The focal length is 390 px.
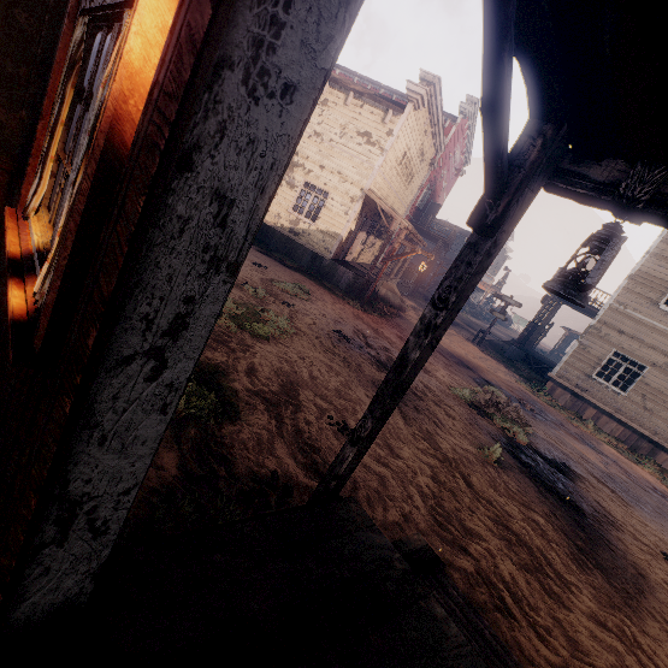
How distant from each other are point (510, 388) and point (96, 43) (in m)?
17.0

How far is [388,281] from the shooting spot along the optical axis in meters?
21.0

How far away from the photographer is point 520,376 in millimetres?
20637

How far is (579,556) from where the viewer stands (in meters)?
6.17

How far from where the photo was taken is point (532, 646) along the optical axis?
3959 mm

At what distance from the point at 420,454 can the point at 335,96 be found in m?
14.8

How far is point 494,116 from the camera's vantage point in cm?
175

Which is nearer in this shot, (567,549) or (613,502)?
(567,549)

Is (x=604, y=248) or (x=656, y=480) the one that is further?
(x=656, y=480)

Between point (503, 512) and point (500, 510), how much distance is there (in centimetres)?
11

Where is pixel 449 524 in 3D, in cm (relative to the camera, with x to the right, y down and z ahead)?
(149, 248, 513)

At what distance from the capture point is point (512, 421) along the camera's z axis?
10.8 metres

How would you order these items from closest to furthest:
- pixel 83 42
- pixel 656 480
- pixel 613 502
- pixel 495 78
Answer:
pixel 495 78 < pixel 83 42 < pixel 613 502 < pixel 656 480

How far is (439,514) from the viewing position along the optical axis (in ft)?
17.1

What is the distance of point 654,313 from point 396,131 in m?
13.2

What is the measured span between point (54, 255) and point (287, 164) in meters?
1.02

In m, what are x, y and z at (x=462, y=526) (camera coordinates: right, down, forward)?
(1.69, 2.56, 5.24)

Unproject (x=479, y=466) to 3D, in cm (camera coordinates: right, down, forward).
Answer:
(265, 243, 725)

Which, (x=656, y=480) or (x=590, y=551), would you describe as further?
(x=656, y=480)

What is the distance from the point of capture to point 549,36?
5.26 feet

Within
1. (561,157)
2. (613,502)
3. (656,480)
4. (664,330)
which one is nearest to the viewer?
(561,157)

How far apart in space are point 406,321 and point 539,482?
413 inches

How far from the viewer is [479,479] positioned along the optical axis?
676 centimetres
